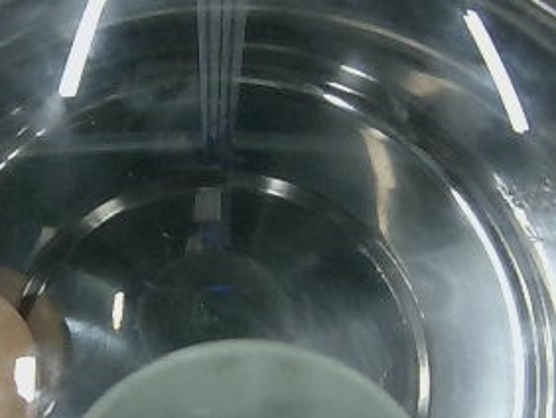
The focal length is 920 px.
Input: So how far away from us is the point at (316, 275) in this picture?
Output: around 28 centimetres
Input: What is the depth value of the point at (103, 198)?
Output: around 27 centimetres
Input: Quick one: depth of the point at (322, 259)?
Output: around 28 centimetres
Input: For my depth test, please say which of the point at (353, 255) and the point at (418, 28) is the farther object.
Output: the point at (353, 255)
Input: depth check: the point at (489, 85) vs the point at (537, 338), which is farther
Output: the point at (537, 338)
Input: How far is the point at (418, 28) located from the point at (537, 338)?
Output: around 11 centimetres
